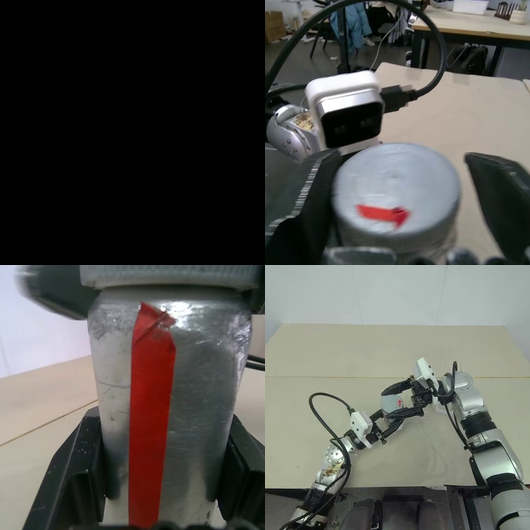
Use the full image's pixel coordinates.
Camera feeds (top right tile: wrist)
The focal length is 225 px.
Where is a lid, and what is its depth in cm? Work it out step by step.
Position in the image: (396, 196)
Edges: (332, 195), (458, 210)
Size in pixels = sqrt((458 - 332)**2 + (210 - 195)**2) = 127 px
Real size ~ 4.4 cm
Distance from the camera = focal length * real size / size in pixels = 225 * 4.4 / 127 = 7.8 cm
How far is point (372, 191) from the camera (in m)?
0.080
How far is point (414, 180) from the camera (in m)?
0.083
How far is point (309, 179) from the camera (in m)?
0.070
